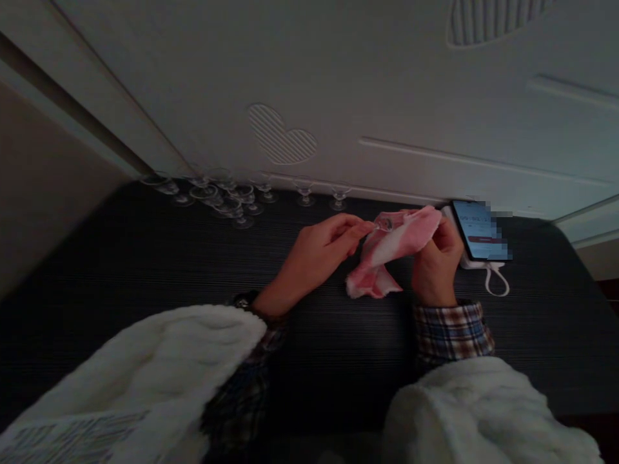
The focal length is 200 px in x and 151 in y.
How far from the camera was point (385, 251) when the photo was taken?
0.201 m

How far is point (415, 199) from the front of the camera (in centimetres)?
31.3

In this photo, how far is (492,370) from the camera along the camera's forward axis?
0.488ft

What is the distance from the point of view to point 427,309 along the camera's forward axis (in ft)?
0.636

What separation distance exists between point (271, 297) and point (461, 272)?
27.9cm

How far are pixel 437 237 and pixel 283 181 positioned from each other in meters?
0.237

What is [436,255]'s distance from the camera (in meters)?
0.179

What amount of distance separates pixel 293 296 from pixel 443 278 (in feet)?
0.488

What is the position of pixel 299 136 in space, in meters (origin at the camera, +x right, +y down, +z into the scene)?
(-0.010, -0.157, 0.267)

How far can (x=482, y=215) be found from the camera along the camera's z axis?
0.287 meters

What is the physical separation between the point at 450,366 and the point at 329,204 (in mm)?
320

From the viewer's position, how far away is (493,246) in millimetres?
246

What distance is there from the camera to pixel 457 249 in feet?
0.613

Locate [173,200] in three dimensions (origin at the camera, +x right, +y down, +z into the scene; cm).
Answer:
(-19.4, -6.2, 37.1)

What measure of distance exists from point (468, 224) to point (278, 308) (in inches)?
12.22

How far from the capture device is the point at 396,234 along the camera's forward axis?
0.195m

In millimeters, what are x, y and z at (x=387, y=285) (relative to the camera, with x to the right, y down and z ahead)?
(94, 87, 233)

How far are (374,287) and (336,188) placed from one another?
19.4cm
